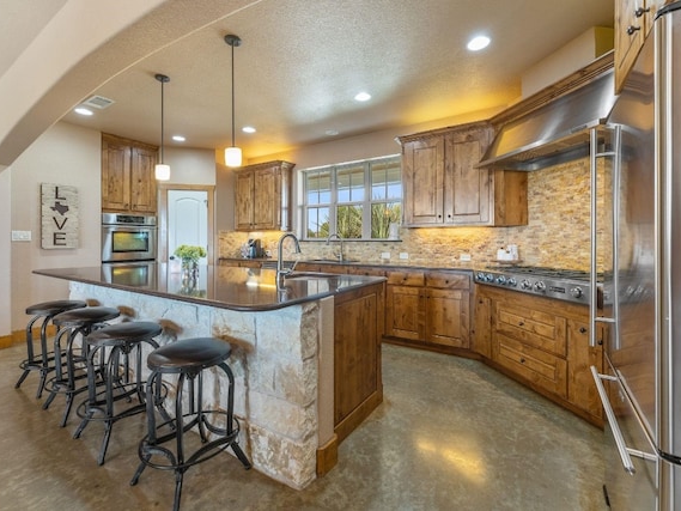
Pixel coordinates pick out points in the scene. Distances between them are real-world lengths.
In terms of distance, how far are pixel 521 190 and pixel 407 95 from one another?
5.42 ft

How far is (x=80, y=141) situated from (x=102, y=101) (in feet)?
4.33

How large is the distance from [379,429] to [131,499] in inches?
57.6

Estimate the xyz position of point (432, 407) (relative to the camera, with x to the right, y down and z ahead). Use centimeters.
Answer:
(71, 118, 261)

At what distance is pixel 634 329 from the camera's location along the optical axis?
105cm

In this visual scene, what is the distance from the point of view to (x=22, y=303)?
4.23 meters

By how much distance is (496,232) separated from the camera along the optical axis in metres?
4.06

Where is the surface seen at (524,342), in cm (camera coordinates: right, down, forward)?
(157, 75, 289)

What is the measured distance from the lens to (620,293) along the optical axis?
1.26m

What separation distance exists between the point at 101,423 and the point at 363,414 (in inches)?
73.3

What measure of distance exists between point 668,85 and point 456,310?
3190 mm

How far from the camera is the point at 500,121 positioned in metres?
3.57

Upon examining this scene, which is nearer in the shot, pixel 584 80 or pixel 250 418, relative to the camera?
pixel 250 418

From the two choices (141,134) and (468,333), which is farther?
(141,134)

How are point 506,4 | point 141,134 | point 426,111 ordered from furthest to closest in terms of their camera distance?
point 141,134, point 426,111, point 506,4

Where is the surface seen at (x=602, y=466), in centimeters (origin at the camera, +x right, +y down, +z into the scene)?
(148, 119, 193)

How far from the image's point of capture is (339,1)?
7.49 feet

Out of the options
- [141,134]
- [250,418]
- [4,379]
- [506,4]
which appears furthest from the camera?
[141,134]

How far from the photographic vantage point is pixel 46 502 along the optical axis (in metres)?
1.60

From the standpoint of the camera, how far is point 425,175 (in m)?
4.21

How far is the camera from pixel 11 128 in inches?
119

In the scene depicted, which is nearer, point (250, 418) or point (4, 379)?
point (250, 418)

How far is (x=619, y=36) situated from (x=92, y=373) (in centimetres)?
324
